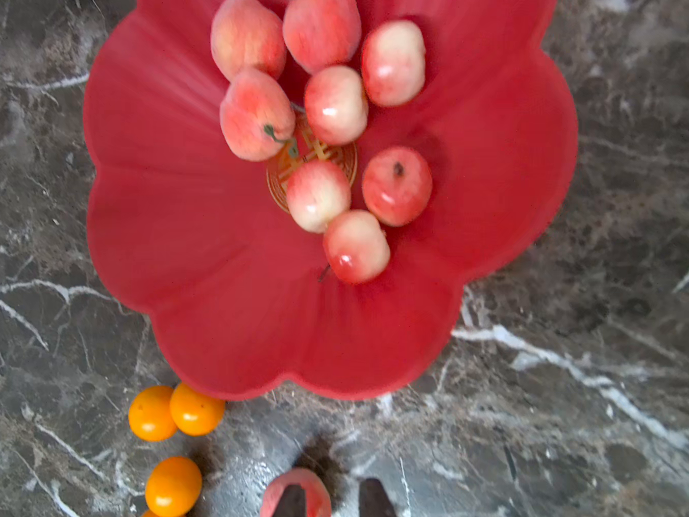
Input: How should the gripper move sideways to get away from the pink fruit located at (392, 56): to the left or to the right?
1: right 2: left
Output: 2
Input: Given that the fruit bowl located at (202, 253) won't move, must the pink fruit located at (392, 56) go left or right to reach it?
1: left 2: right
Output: 1
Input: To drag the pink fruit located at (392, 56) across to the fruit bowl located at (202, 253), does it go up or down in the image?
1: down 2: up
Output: 1
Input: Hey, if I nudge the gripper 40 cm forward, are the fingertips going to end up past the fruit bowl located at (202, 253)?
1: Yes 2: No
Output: 1
